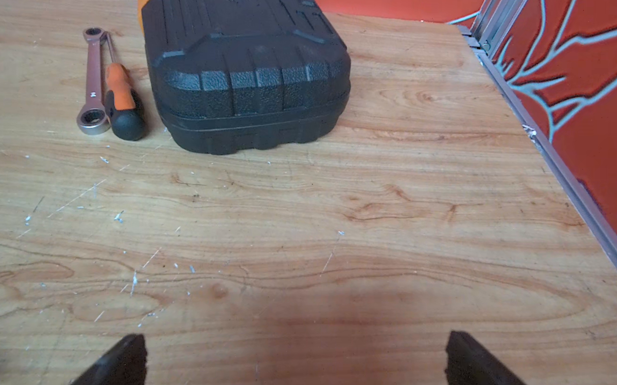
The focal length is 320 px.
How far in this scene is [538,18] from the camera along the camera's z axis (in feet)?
1.228

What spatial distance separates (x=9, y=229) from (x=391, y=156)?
26.0 centimetres

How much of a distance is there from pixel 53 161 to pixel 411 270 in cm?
25.0

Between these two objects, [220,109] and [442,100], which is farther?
[442,100]

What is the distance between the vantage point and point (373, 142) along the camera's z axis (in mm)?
268

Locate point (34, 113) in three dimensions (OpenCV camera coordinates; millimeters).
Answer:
(-212, -57, 233)

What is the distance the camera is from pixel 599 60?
1.018ft

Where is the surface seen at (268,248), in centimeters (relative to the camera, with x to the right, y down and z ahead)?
(-2.5, 3.2, 20.0)

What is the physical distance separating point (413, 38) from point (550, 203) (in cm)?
22.8

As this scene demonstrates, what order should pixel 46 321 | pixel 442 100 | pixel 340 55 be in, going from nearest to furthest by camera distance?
pixel 46 321
pixel 340 55
pixel 442 100

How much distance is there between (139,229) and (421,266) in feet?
0.586

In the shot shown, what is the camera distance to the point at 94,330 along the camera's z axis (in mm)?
160

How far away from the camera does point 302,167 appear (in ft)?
0.791

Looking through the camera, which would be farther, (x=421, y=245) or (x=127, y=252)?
(x=421, y=245)

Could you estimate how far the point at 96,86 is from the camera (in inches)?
9.90

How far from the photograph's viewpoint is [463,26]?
1.502ft

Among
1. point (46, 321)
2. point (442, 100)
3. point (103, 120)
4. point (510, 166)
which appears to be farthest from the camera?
point (442, 100)

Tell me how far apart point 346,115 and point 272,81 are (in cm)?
10.2

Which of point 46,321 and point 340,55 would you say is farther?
point 340,55

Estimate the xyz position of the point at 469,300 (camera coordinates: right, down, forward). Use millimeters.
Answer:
(97, 60, 201)

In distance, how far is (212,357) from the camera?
0.162 meters

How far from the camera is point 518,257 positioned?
0.224 m
